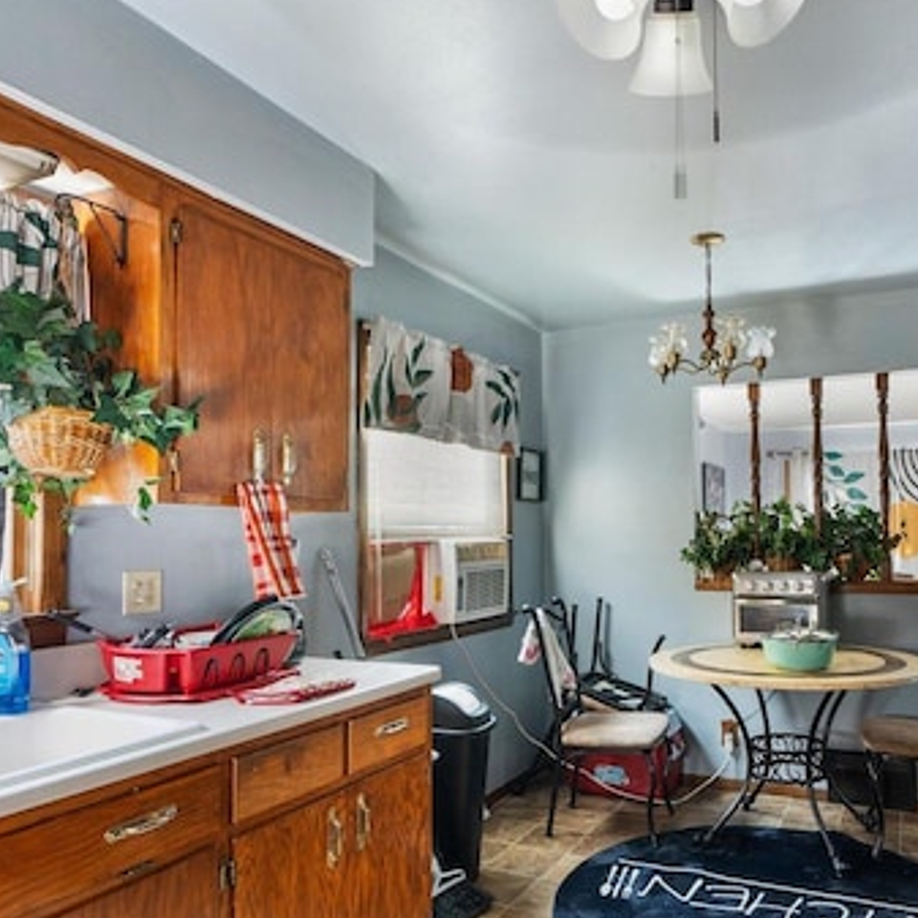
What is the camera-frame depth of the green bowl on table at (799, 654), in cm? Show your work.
Edge pixels: (761, 648), (836, 648)
Physical size across the line of sight ≈ 28.1 cm
Size in pixels = 836 - 761 = 75 px
Focal length ≈ 810 px
Distance from the camera = focal length × physical size / size in pixels = 810 × 28.1 / 75 = 303.5 cm
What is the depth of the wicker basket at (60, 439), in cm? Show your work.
Edge pixels: (8, 441), (112, 441)
Physical size across the line of sight ≈ 21.7 cm
Size in pixels = 112 - 8 = 104 px
Distance from the camera = focal length × physical size / size in pixels = 810 × 21.7 / 104 = 169.0 cm
